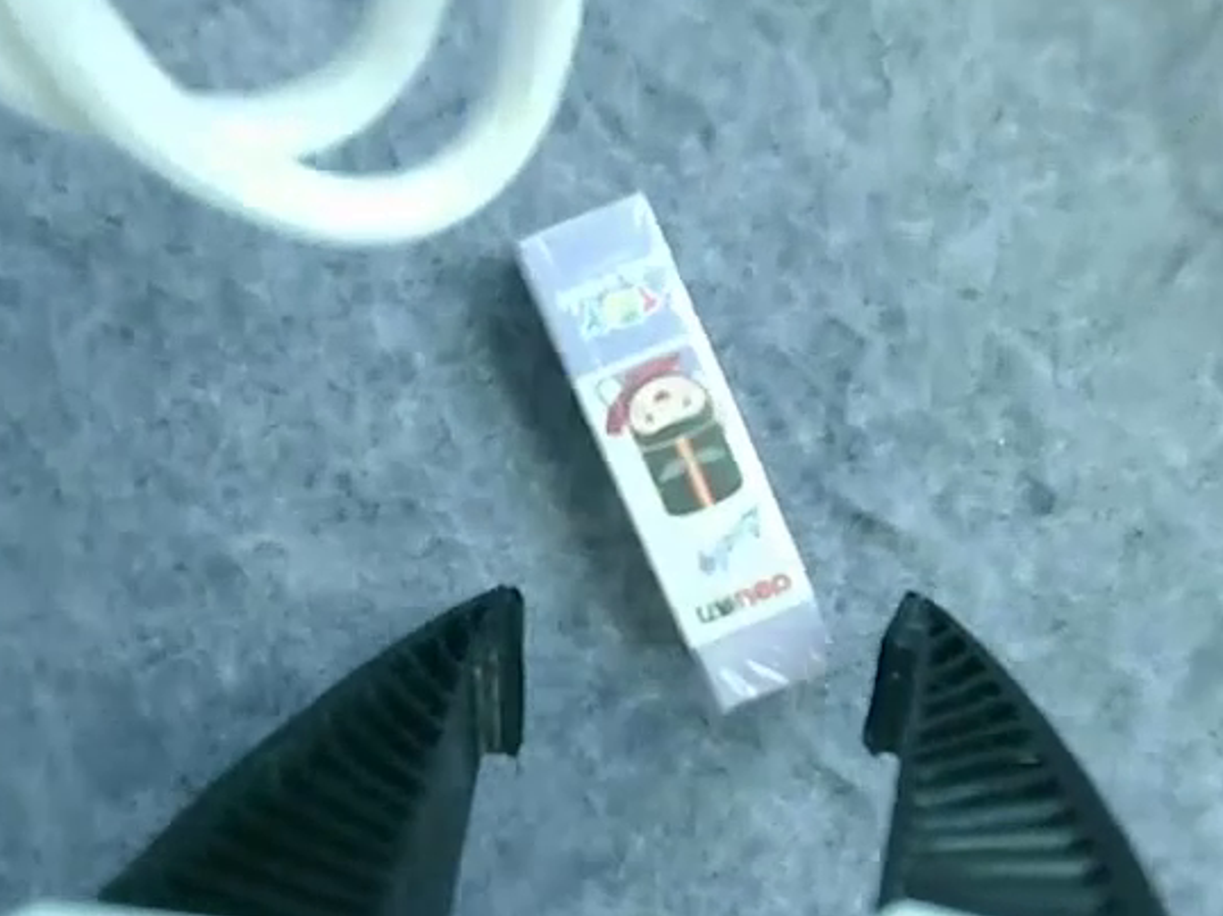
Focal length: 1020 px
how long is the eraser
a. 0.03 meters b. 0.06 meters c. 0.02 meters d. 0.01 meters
b

